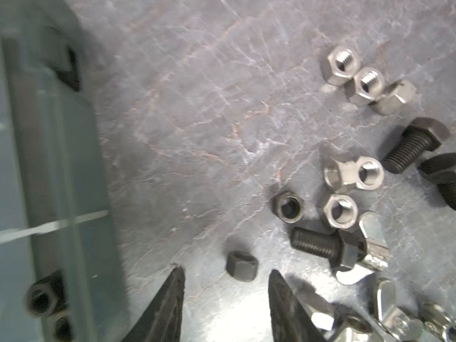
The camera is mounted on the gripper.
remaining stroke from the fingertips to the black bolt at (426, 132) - 0.069 m
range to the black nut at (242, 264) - 0.125 m
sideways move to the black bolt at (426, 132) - 0.143 m to the right
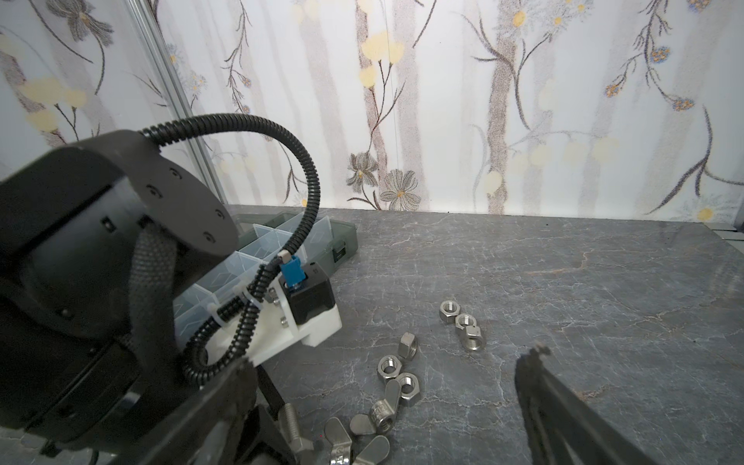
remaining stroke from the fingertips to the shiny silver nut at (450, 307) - 0.197 m
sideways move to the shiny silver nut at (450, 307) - 0.091 m to the right
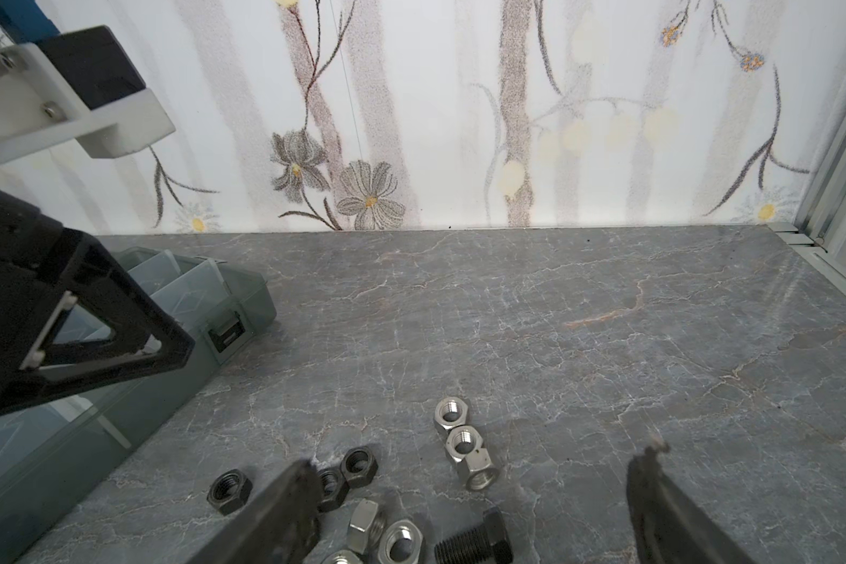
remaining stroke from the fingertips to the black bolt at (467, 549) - 0.052 m
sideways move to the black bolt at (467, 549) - 0.001 m to the right
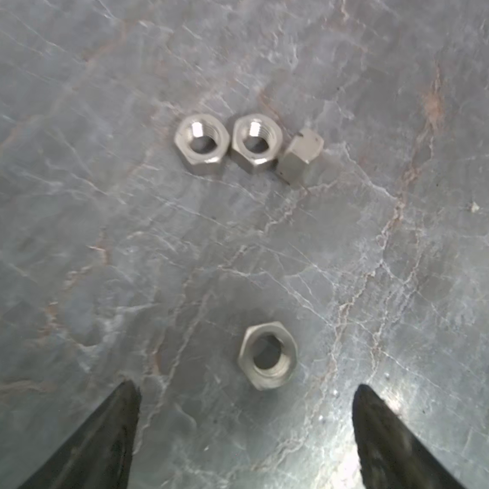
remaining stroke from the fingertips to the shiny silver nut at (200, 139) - 0.082 m
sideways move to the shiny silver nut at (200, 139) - 0.021 m to the left
